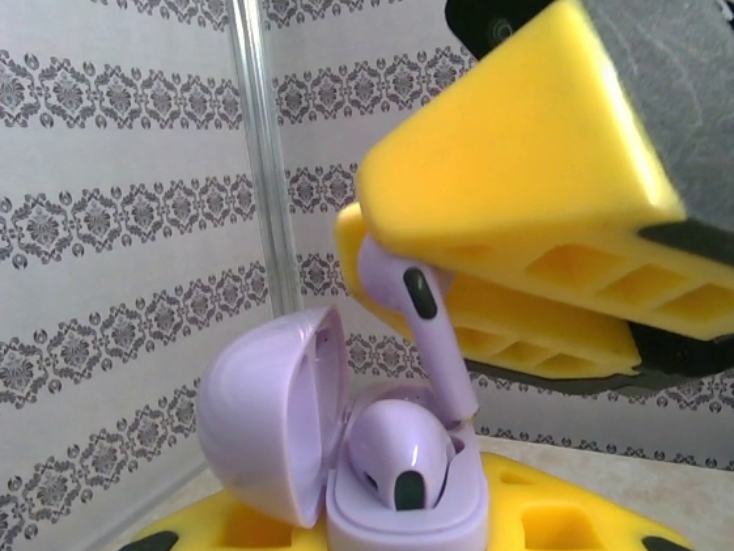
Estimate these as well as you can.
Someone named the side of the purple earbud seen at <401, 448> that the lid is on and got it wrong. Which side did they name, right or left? right
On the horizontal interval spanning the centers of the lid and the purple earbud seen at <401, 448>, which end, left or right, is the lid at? left
